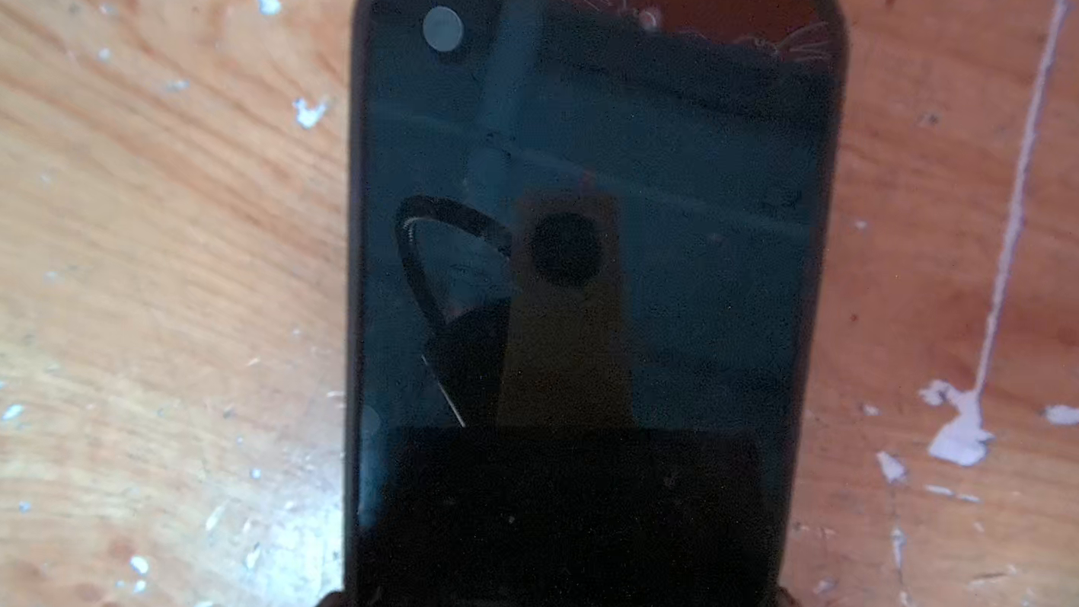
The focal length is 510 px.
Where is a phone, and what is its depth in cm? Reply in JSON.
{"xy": [595, 122], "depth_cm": 8.5}
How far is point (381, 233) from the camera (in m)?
0.087
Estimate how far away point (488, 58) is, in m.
0.084
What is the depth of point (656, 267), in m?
0.087
